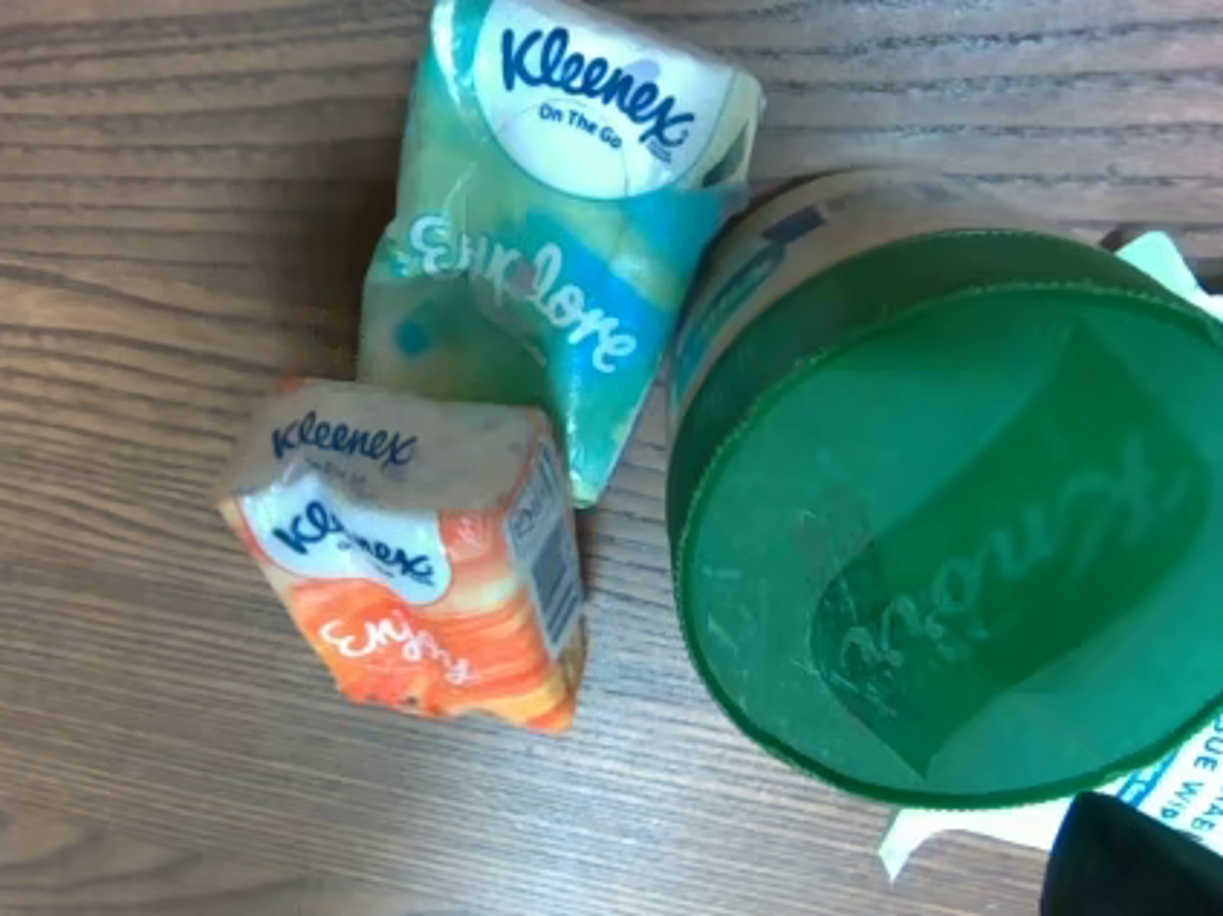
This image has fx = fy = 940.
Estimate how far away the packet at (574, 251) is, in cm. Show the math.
True span ≈ 4.8 cm
Edge pixels: (400, 183), (682, 294)
Span in the image = sqrt((682 - 400)^2 + (294 - 183)^2) = 303 px
Distance from the camera = focal length * true span / span in the image = 940 * 4.8 / 303 = 14.9 cm
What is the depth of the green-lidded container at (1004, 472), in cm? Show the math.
True span ≈ 6.5 cm
Edge pixels: (838, 785), (1100, 250)
Span in the image = sqrt((1100 - 838)^2 + (785 - 250)^2) = 596 px
Distance from the camera = focal length * true span / span in the image = 940 * 6.5 / 596 = 10.3 cm
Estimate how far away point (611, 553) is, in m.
0.201
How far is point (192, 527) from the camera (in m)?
0.218
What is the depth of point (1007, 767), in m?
0.109
